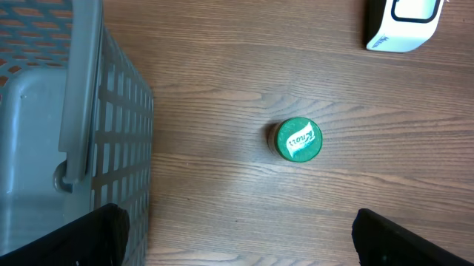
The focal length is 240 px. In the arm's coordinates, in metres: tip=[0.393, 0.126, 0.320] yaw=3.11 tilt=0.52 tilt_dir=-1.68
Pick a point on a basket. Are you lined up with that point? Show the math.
Basket: pixel (76, 96)
Spot straight below the gripper: (229, 164)
Error right in the image ≈ -0.097 m
Error up in the image ≈ 0.059 m
Image right, in the arm's axes = (cos(yaw), sin(yaw)) = (cos(3.11), sin(3.11)) = (-1.000, 0.032)
Image up, in the arm's axes = (-sin(yaw), cos(yaw)) = (-0.032, -1.000)
Move = error right · image right + error up · image up = -0.097 · (-1.000, 0.032) + 0.059 · (-0.032, -1.000) = (0.095, -0.062) m
Goal = tip + move = (0.393, 0.126) + (0.095, -0.062) = (0.488, 0.064) m
Length of the move = √(0.095² + (-0.062)²) = 0.113 m
Lined up (within 0.02 m)? 0.113 ≥ 0.02, so no
